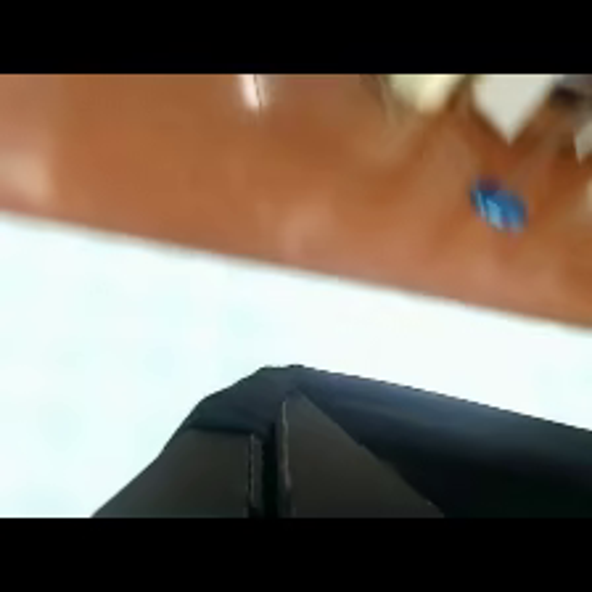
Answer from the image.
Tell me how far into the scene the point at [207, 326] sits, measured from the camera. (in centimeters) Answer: 64.8 cm
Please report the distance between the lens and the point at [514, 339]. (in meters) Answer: 0.770 m
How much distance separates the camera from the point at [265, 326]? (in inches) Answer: 26.5 in
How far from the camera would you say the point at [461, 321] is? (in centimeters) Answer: 76.3 cm
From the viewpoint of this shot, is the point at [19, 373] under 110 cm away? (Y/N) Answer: Y
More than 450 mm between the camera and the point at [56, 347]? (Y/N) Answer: Y
